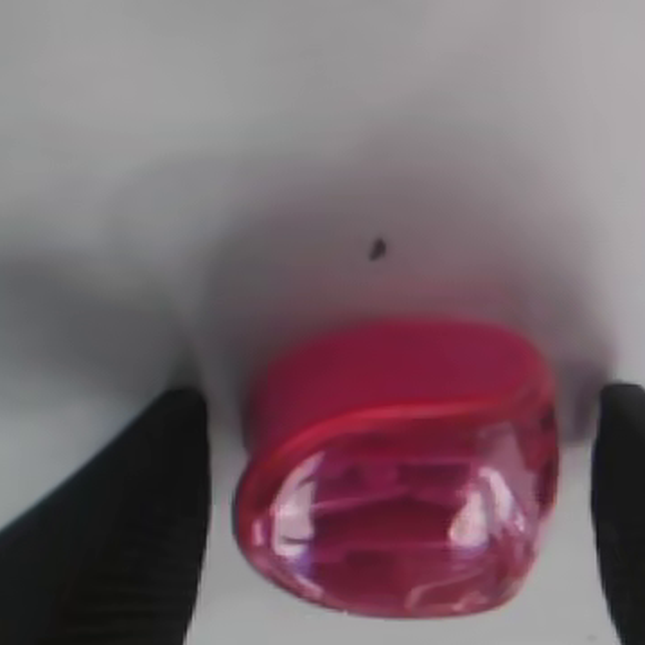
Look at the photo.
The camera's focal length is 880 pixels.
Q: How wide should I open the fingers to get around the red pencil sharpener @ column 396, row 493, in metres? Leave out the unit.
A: 0.037
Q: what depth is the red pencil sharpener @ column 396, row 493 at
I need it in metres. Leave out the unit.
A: 0.105
